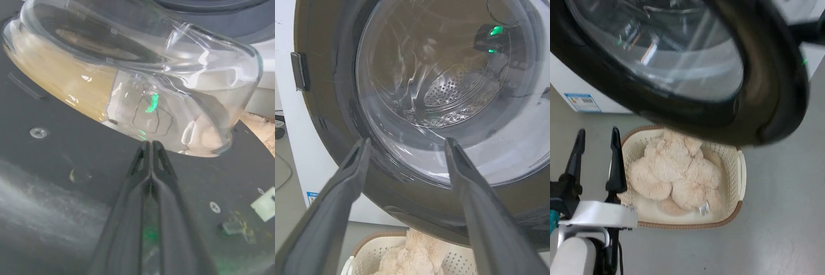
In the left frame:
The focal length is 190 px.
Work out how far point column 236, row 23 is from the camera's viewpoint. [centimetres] Around 26.6 cm.
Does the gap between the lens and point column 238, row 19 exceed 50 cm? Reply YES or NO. NO
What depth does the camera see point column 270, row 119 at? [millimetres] 394 mm from the camera.
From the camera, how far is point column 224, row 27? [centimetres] 28.7 cm from the camera.
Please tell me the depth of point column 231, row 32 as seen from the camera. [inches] Looks like 10.9 in.
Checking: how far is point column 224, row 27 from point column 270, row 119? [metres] About 0.233 m.
